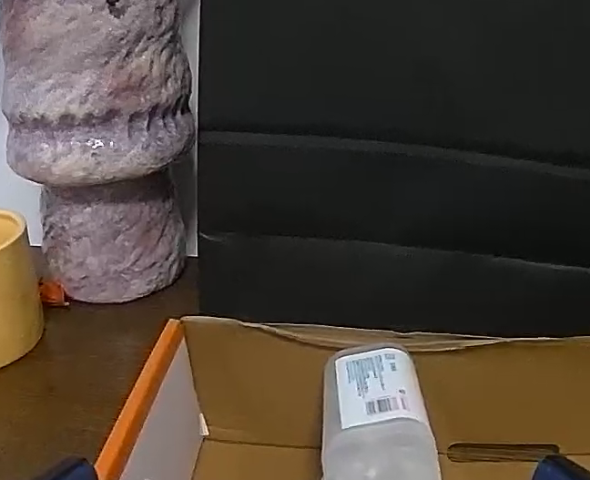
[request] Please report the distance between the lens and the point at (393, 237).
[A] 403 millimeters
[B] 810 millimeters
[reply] A
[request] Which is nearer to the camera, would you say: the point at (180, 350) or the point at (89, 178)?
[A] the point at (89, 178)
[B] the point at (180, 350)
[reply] B
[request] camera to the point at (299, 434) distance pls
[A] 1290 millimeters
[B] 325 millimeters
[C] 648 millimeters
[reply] B
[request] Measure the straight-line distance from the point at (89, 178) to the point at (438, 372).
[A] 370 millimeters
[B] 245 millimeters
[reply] B
